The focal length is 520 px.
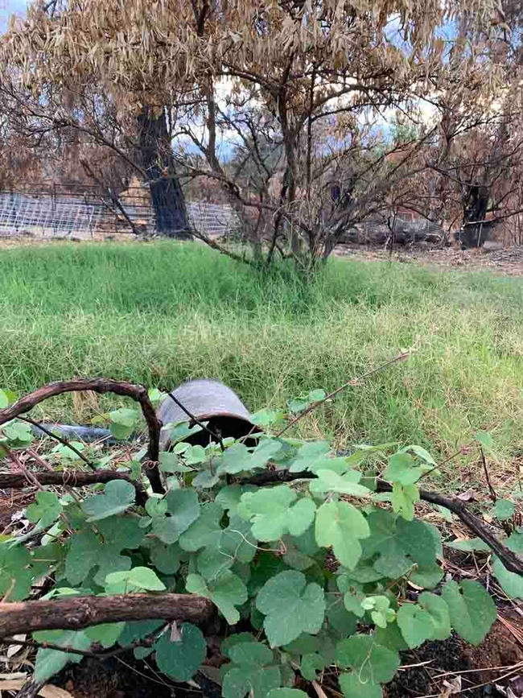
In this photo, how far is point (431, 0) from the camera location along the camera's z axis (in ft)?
11.2

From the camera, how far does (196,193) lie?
25.4ft

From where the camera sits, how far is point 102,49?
373 centimetres

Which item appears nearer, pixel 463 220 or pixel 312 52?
pixel 312 52

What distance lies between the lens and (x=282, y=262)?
185 inches

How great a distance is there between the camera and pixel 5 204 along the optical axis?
34.5ft

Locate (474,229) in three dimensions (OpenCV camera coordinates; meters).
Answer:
(3.96, -2.21, 9.59)

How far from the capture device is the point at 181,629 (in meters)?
0.71

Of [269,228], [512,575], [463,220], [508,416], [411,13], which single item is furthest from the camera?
[463,220]

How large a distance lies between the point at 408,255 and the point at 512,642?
7.43 metres

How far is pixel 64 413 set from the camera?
2.38m

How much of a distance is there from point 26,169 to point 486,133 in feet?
22.7

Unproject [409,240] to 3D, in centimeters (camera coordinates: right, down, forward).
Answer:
(262, -192, 912)

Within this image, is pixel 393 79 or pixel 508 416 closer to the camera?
pixel 508 416

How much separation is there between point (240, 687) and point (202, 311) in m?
3.05

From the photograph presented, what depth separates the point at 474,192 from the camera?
27.7 ft

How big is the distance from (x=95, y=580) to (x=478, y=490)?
148cm

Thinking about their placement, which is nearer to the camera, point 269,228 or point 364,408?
point 364,408

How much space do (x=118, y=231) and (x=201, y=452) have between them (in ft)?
32.0

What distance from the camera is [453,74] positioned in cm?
392

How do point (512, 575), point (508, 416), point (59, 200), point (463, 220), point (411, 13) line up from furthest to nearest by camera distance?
point (59, 200), point (463, 220), point (411, 13), point (508, 416), point (512, 575)

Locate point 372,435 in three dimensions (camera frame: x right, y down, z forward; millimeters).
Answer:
(475, 370, 2197)

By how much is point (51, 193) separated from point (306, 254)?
7688mm
